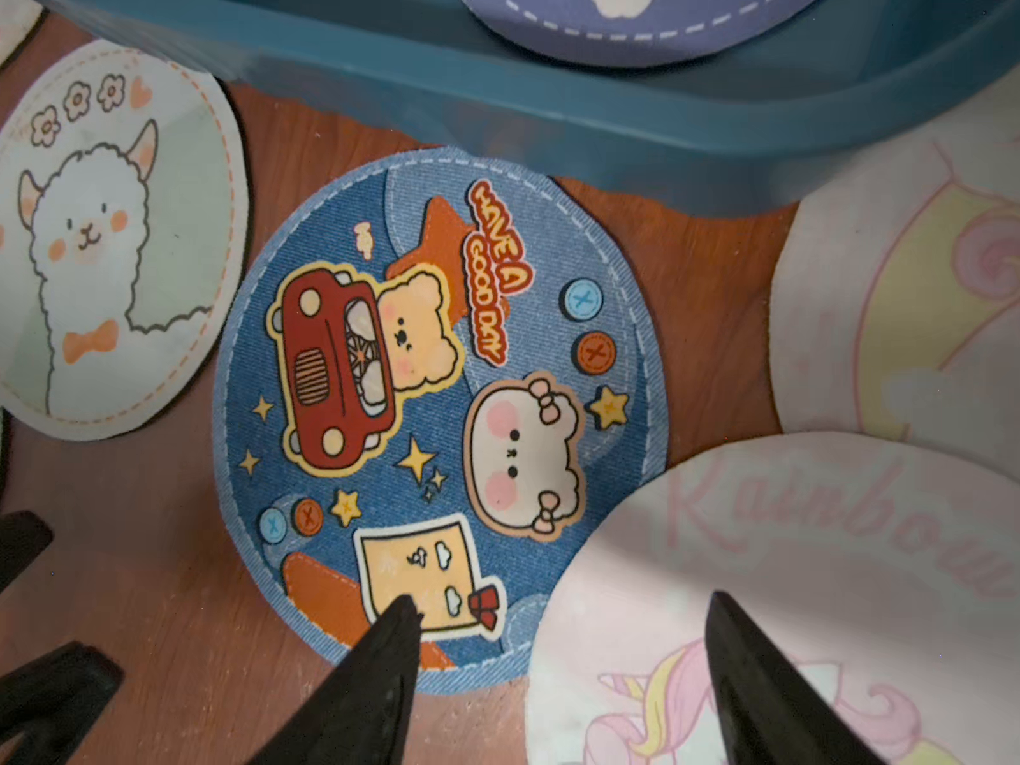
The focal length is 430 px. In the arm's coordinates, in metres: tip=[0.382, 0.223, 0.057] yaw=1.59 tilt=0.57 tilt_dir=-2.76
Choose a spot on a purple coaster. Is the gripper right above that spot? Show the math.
Purple coaster: at (600, 33)
Spot straight below the gripper: (599, 556)
Error right in the image ≈ 0.003 m
Error up in the image ≈ 0.153 m
Image right, in the arm's axes = (cos(yaw), sin(yaw)) = (cos(1.59), sin(1.59)) = (-0.019, 1.000)
Image up, in the arm's axes = (-sin(yaw), cos(yaw)) = (-1.000, -0.019)
Move = error right × image right + error up × image up = 0.003 × (-0.019, 1.000) + 0.153 × (-1.000, -0.019) = (-0.153, 0.000) m
New position = tip + move = (0.382, 0.223) + (-0.153, 0.000) = (0.229, 0.223) m
Length of the move = √((-0.153)² + 0.000²) = 0.153 m
Lined up (within 0.02 m)? 0.153 ≥ 0.02, so no
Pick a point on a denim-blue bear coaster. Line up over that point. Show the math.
Denim-blue bear coaster: at (442, 391)
Spot straight below the gripper: (599, 556)
Error right in the image ≈ -0.055 m
Error up in the image ≈ 0.049 m
Image right, in the arm's axes = (cos(yaw), sin(yaw)) = (cos(1.59), sin(1.59)) = (-0.019, 1.000)
Image up, in the arm's axes = (-sin(yaw), cos(yaw)) = (-1.000, -0.019)
Move = error right × image right + error up × image up = -0.055 × (-0.019, 1.000) + 0.049 × (-1.000, -0.019) = (-0.048, -0.056) m
New position = tip + move = (0.382, 0.223) + (-0.048, -0.056) = (0.334, 0.167) m
Length of the move = √((-0.048)² + (-0.056)²) = 0.074 m
Lined up to begin with (within 0.02 m)? 0.074 ≥ 0.02, so no
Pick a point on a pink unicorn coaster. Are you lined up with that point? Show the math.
Pink unicorn coaster: at (982, 639)
Spot straight below the gripper: (599, 556)
Error right in the image ≈ 0.104 m
Error up in the image ≈ -0.013 m
Image right, in the arm's axes = (cos(yaw), sin(yaw)) = (cos(1.59), sin(1.59)) = (-0.019, 1.000)
Image up, in the arm's axes = (-sin(yaw), cos(yaw)) = (-1.000, -0.019)
Move = error right × image right + error up × image up = 0.104 × (-0.019, 1.000) + (-0.013) × (-1.000, -0.019) = (0.011, 0.104) m
New position = tip + move = (0.382, 0.223) + (0.011, 0.104) = (0.393, 0.327) m
Length of the move = √(0.011² + 0.104²) = 0.105 m
Lined up (within 0.02 m)? 0.105 ≥ 0.02, so no
